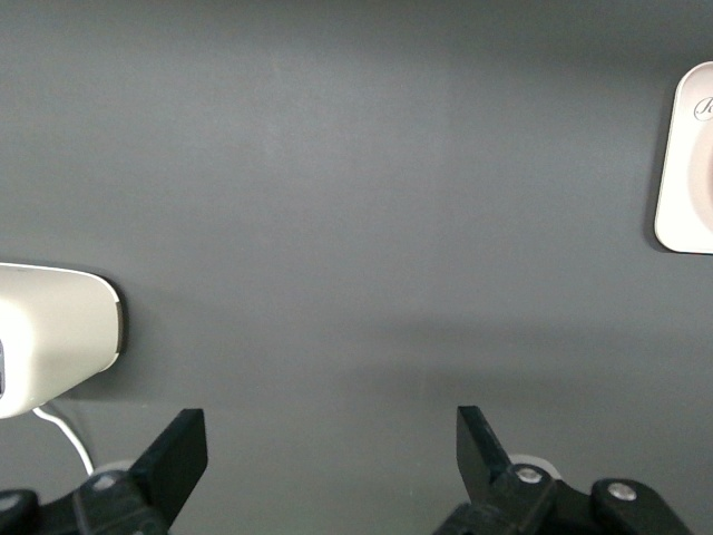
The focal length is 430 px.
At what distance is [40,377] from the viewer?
1.431 feet

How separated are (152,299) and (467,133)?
1.500ft

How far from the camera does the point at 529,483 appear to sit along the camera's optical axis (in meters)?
0.102

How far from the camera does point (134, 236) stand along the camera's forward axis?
1.830ft

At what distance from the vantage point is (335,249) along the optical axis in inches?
21.69

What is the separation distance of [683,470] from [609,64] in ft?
1.765

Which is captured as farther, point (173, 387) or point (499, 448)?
point (173, 387)

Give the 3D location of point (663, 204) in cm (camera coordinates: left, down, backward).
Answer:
(-37.2, -8.3, -52.4)

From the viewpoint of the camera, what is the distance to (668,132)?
0.515 m

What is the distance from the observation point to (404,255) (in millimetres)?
549

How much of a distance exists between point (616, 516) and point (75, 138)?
2.136ft

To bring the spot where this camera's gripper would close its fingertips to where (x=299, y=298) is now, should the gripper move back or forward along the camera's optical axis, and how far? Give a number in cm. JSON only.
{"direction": "forward", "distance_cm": 39.8}

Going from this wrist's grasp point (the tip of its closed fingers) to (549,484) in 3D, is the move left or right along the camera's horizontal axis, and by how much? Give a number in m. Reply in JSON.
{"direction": "right", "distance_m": 0.056}

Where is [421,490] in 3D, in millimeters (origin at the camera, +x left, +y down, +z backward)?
(-86, 304, -597)

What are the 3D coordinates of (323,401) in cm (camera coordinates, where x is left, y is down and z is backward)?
(4.9, 17.5, -58.3)

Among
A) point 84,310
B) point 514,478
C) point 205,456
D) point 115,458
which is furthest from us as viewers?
point 115,458

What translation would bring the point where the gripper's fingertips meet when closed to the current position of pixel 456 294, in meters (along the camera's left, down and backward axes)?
(-0.134, -0.033, -0.390)

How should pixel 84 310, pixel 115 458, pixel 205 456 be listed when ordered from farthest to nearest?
pixel 115 458, pixel 84 310, pixel 205 456

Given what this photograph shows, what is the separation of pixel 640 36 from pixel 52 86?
71.2 cm

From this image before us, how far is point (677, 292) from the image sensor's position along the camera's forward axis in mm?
544

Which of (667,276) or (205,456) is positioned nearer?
(205,456)

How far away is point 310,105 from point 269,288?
0.234 meters

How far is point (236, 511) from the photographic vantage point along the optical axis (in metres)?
0.613

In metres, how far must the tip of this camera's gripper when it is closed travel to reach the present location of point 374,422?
0.445

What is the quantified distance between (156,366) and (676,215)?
696mm

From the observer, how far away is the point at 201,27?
0.516 meters

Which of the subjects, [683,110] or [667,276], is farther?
[667,276]
